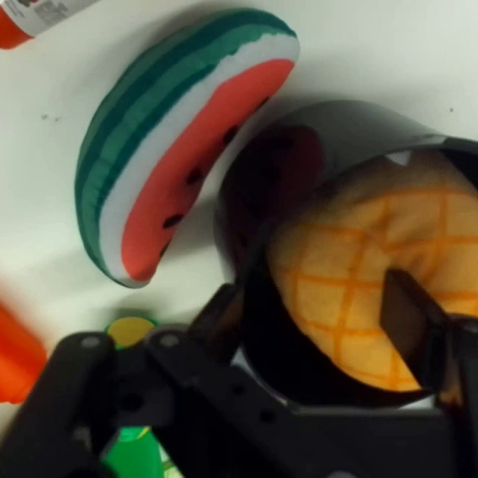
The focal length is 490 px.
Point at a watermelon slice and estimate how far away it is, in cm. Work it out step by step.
Pixel: (202, 80)
Edge pixels: (110, 91), (214, 161)
Apparent size = √((214 - 110)² + (161 - 91)²) = 125 px
Real size ≈ 4.8 cm
Distance = focal length × real size / apparent size = 490 × 4.8 / 125 = 18.8 cm
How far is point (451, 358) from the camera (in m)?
0.11
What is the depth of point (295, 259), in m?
0.17
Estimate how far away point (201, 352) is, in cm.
11.5
